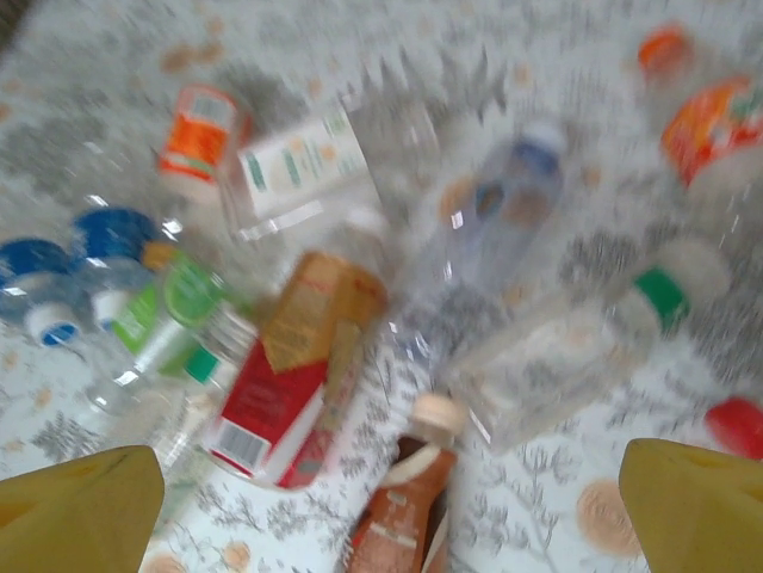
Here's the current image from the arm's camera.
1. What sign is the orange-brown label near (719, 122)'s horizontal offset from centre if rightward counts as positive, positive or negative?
positive
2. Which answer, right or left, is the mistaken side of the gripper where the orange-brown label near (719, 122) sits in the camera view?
left
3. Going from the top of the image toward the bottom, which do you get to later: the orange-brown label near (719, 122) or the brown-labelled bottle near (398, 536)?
the brown-labelled bottle
